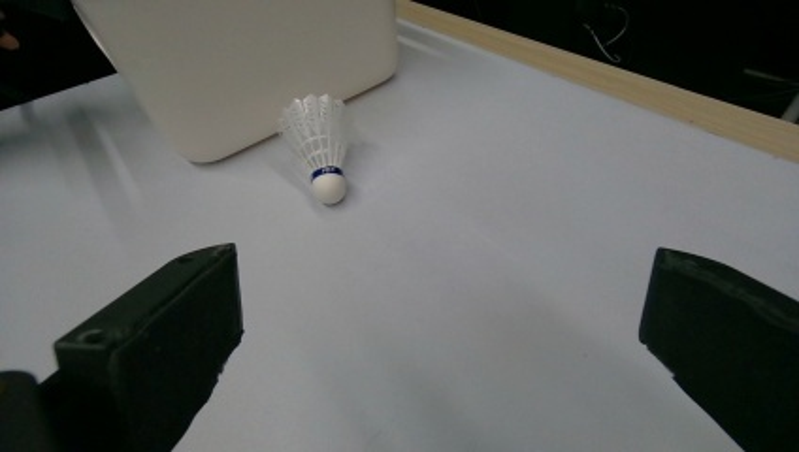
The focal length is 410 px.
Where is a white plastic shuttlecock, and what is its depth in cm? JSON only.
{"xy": [311, 119], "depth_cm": 31.3}
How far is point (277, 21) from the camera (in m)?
0.323
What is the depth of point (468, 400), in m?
0.206
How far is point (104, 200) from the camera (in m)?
0.348
